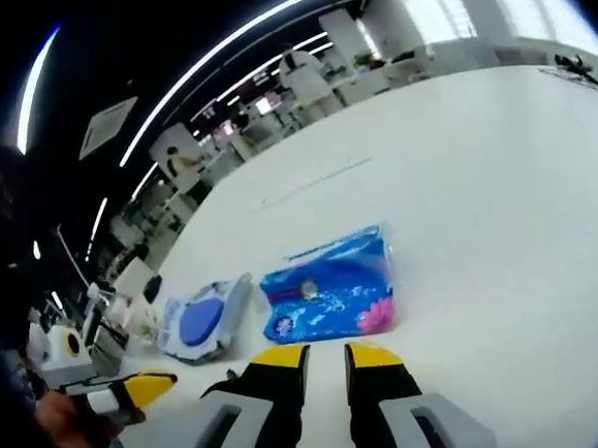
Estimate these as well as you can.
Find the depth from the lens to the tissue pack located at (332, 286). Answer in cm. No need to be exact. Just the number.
19

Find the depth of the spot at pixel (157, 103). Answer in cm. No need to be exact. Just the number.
302

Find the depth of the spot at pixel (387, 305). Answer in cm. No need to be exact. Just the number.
15

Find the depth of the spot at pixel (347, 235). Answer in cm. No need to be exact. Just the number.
25

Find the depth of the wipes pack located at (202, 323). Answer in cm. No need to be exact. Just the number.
26

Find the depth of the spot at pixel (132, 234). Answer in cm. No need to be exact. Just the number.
364

